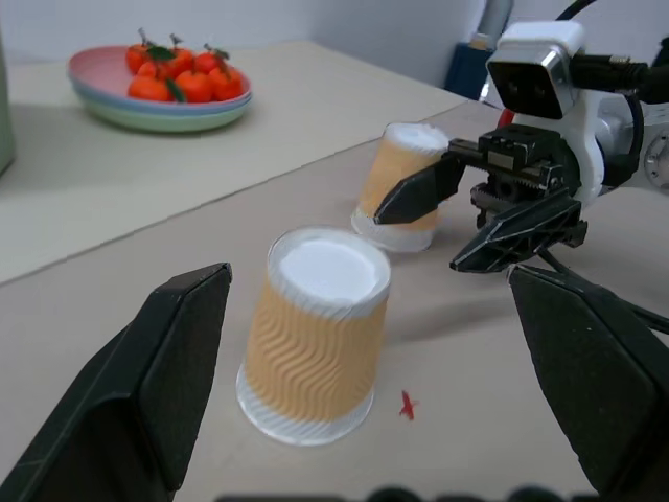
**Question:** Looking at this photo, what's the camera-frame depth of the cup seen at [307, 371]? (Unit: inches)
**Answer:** Approximately 6.6 in.

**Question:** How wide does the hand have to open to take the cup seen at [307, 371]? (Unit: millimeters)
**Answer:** I'd put it at 58 mm.

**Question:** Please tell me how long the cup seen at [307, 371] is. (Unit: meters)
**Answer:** Somewhere around 0.101 m.

